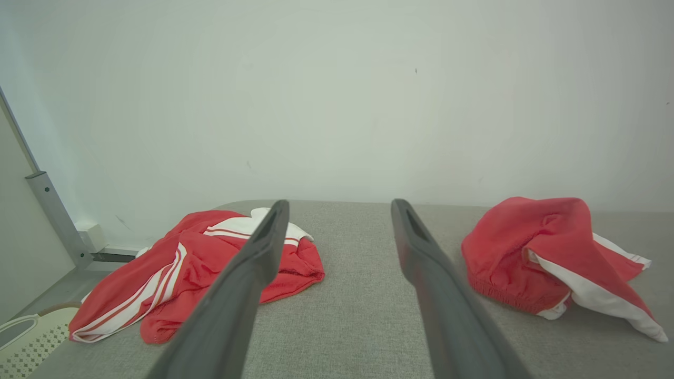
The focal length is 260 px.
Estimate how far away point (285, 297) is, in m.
0.29
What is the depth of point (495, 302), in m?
0.27
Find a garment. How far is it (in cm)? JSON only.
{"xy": [548, 253], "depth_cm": 21.8}
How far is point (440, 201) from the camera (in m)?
0.65
